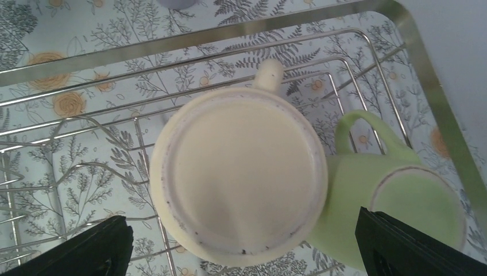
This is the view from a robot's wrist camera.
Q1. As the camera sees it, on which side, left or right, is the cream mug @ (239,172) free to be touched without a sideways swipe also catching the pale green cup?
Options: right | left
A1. left

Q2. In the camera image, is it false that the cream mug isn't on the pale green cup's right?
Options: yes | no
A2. no

